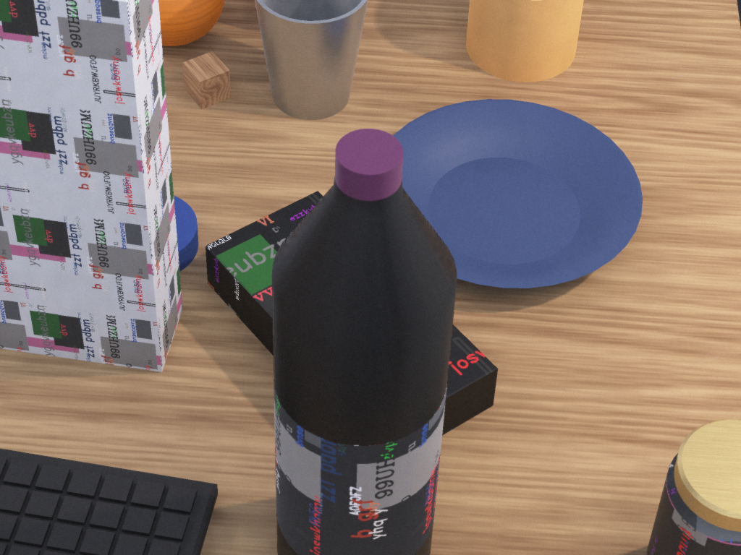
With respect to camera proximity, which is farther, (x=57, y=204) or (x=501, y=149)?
(x=501, y=149)

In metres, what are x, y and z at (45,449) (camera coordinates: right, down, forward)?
(-0.195, 0.103, 1.017)

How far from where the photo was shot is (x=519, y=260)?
112.9 cm

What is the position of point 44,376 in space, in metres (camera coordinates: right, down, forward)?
(-0.203, 0.062, 1.054)

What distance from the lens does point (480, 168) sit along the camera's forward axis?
1189 millimetres

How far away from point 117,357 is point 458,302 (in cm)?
22.4

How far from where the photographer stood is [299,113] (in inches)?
48.01

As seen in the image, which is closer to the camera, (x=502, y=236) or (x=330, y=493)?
(x=330, y=493)

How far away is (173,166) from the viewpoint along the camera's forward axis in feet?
3.894

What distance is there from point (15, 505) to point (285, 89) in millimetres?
383

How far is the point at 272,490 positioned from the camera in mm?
1001

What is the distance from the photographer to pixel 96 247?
98.4 centimetres

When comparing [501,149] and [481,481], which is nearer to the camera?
[481,481]

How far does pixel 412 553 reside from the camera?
923 mm

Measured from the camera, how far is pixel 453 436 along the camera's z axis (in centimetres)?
103.2

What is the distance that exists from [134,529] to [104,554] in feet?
0.076

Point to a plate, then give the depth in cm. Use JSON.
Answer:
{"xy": [520, 191], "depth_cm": 117.4}

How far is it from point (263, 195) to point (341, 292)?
0.411m
